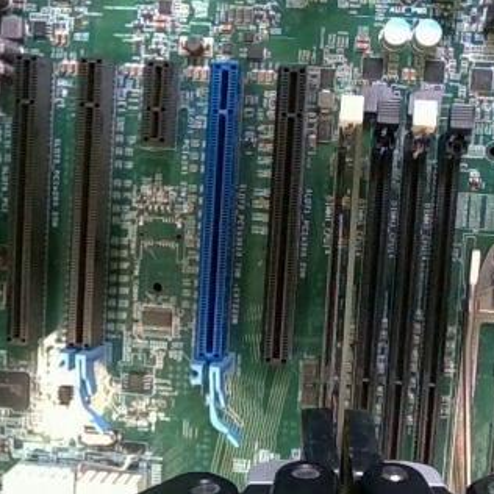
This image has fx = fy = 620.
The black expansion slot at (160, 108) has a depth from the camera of 18 cm.
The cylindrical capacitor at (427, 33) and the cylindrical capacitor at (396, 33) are 1 cm apart.
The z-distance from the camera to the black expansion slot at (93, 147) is 18 cm.
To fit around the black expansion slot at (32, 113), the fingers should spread 1 cm.
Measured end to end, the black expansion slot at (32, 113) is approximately 9 cm.
